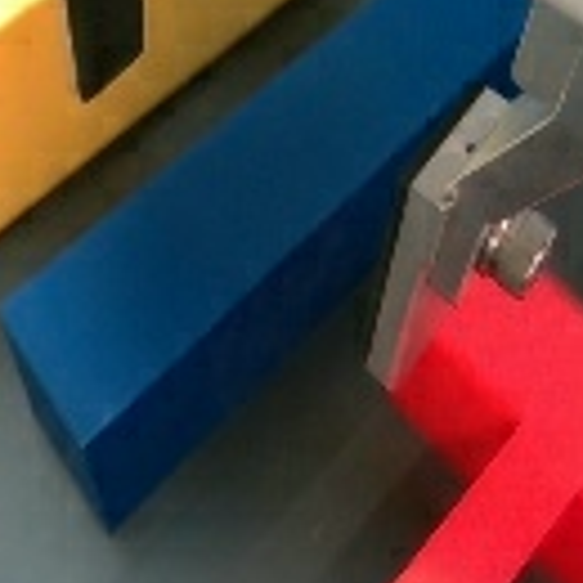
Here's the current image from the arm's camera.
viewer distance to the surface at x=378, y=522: 0.18 m
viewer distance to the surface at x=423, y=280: 0.13 m
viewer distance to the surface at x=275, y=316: 0.18 m
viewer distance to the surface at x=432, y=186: 0.13 m
